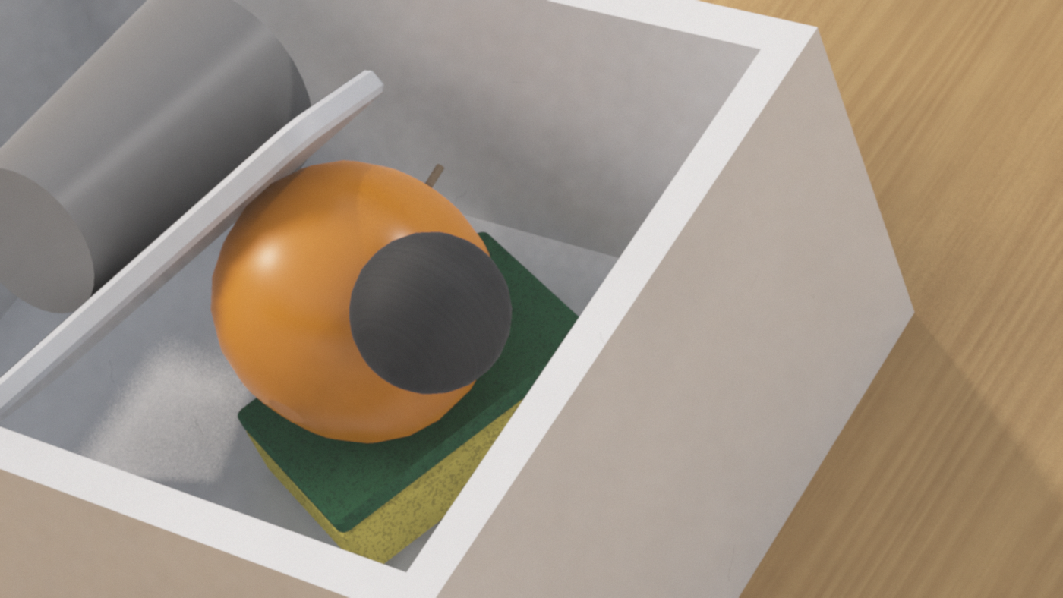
The ball has a width of 0.042 metres.
